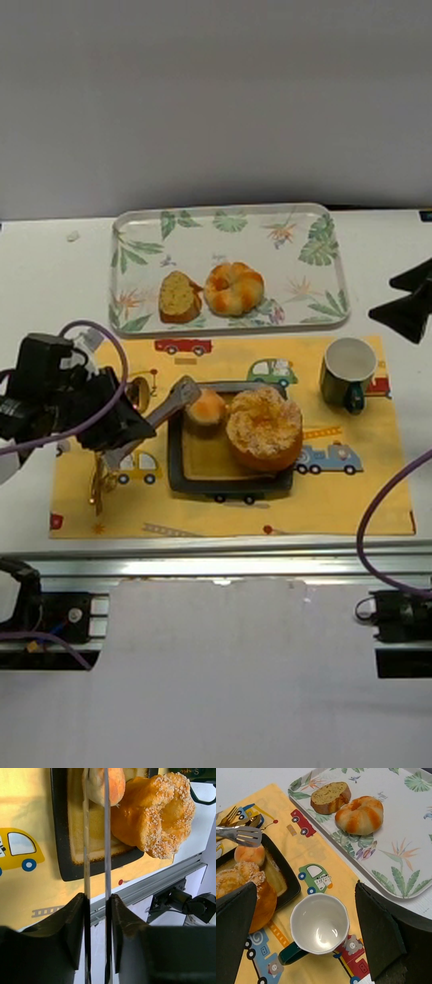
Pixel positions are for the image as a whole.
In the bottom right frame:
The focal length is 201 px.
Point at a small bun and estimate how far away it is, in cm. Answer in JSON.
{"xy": [249, 854], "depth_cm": 42.5}
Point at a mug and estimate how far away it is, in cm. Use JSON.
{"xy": [319, 924], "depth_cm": 35.9}
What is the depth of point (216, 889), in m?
0.353
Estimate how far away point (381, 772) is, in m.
0.551
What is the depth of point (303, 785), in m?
0.585
